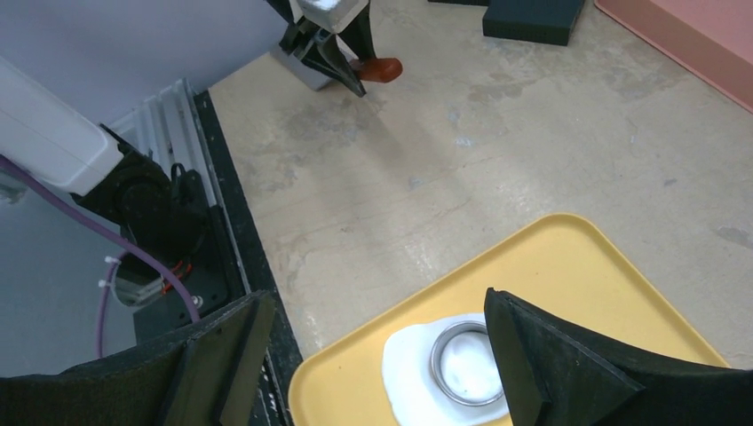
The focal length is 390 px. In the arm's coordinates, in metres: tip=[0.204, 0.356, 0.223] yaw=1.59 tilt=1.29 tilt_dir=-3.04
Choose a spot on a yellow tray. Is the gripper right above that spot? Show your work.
Yellow tray: at (558, 265)
Where the gripper would land: (445, 354)
Gap right in the picture ~ 0.101 m
Gap up in the picture ~ 0.070 m
Picture right, in the arm's axes = (cos(yaw), sin(yaw)) = (cos(1.59), sin(1.59)) = (-0.019, 1.000)
Picture up, in the arm's axes = (-sin(yaw), cos(yaw)) = (-1.000, -0.019)
Move = gap right * picture right + gap up * picture up = 0.101 * (-0.019, 1.000) + 0.070 * (-1.000, -0.019) = (-0.072, 0.100) m
New position = tip + move = (0.204, 0.356) + (-0.072, 0.100) = (0.132, 0.456) m
Distance to move = sqrt((-0.072)**2 + 0.100**2) = 0.123 m
Lined up (within 0.02 m)? 0.123 >= 0.02, so no
